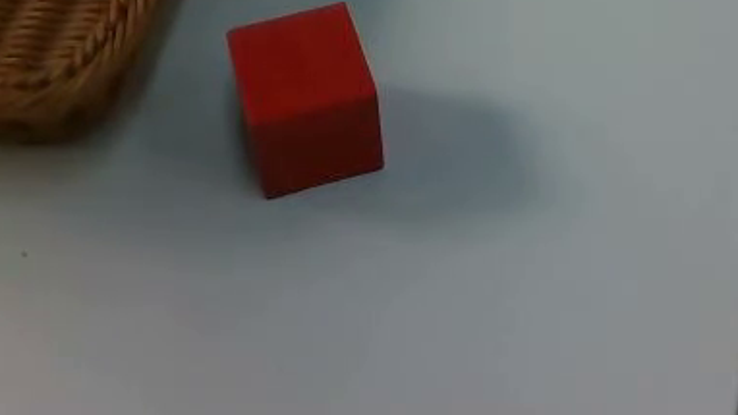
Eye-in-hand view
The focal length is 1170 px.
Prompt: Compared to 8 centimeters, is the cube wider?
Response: No

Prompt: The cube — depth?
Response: 43.6 centimeters

